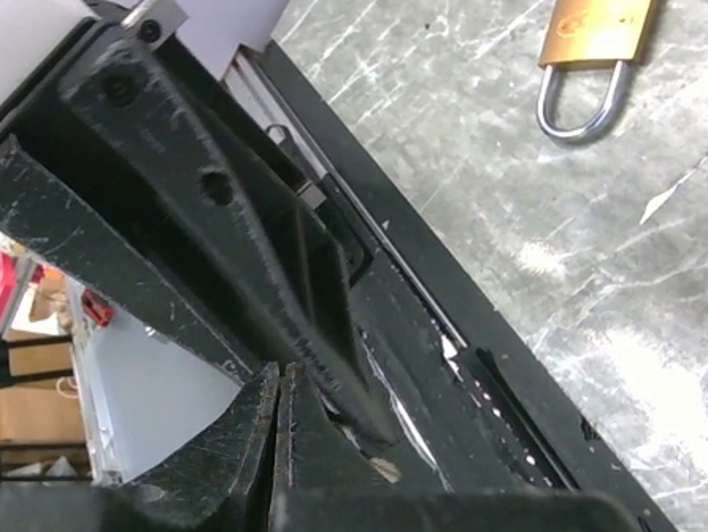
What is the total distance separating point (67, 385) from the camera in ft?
7.47

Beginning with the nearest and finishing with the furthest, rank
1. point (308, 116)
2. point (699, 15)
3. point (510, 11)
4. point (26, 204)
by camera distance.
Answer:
point (26, 204)
point (699, 15)
point (510, 11)
point (308, 116)

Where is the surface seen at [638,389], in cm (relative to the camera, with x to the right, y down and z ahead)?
(16.1, 7.0, 36.2)

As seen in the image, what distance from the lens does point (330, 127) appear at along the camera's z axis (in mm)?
626

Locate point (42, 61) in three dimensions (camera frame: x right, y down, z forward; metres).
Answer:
(-0.078, -0.052, 0.153)

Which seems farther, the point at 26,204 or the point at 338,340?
the point at 338,340

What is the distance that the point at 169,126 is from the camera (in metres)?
0.15

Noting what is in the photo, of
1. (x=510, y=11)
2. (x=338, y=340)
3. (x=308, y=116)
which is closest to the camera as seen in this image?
(x=338, y=340)

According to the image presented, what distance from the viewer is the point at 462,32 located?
519 millimetres

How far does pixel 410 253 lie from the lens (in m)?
0.51

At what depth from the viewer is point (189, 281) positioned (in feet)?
0.54

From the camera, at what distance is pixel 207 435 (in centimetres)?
9.5

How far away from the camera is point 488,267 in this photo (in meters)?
0.45

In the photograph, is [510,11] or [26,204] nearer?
[26,204]

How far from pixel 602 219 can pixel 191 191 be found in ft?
1.02

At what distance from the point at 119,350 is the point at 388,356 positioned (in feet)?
1.73

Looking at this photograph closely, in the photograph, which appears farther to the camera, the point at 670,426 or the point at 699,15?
the point at 699,15

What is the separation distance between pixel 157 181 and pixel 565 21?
0.36 metres

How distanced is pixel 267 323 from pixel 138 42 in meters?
0.07

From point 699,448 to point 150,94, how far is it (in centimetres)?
32.5

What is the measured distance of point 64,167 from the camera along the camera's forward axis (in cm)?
15.7

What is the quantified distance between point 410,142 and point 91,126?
41.1cm

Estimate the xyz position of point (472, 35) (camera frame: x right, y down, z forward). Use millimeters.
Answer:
(93, -182, 511)
